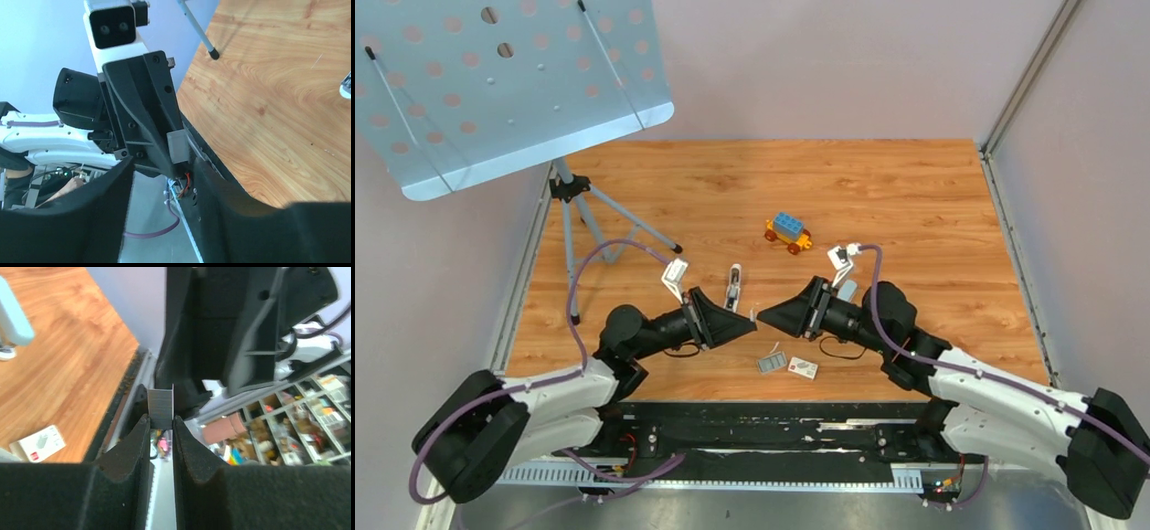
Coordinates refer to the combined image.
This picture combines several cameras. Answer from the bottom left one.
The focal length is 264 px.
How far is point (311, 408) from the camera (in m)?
4.43
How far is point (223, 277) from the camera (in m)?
0.21
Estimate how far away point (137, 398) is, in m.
0.56
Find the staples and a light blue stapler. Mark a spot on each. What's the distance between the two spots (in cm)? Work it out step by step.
Staples: pixel (160, 405), depth ≈ 13.8 cm
Light blue stapler: pixel (0, 313), depth ≈ 29.4 cm
Difference in the image plane ≈ 20.4 cm
Depth difference = 29.4 − 13.8 = 15.6 cm
Straight-line distance = √(difference in the image plane² + depth difference²) = √(20.4² + 15.6²) = 25.7 cm
